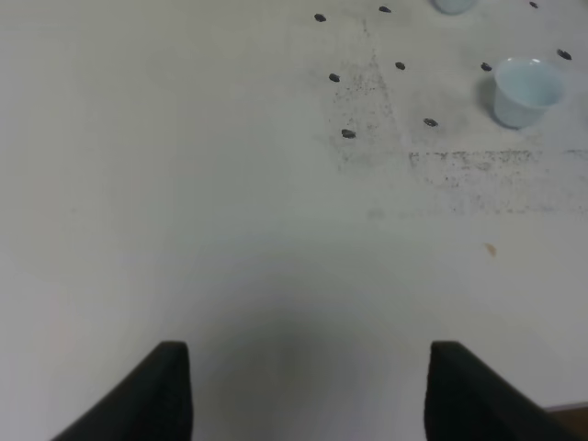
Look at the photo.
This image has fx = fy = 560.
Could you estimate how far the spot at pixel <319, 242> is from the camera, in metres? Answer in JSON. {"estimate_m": 0.372}
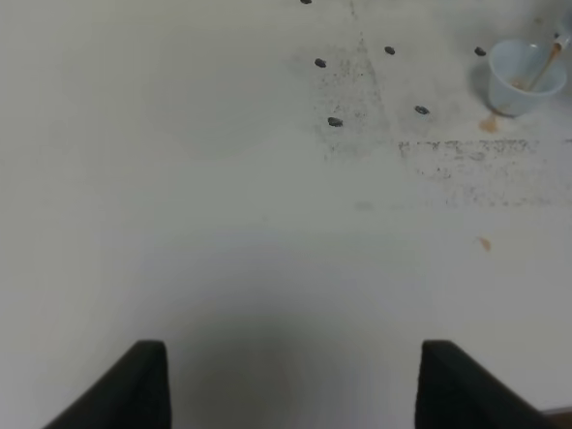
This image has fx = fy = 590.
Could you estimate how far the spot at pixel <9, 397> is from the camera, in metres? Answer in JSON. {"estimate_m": 0.300}
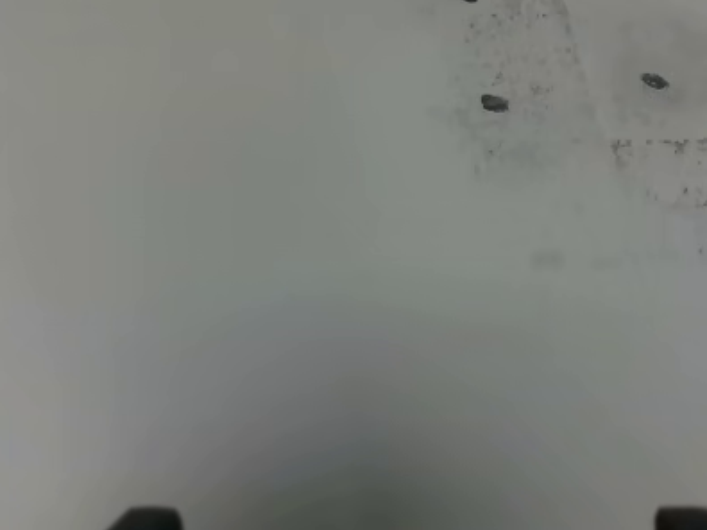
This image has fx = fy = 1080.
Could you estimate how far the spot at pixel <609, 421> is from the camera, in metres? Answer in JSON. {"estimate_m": 0.351}
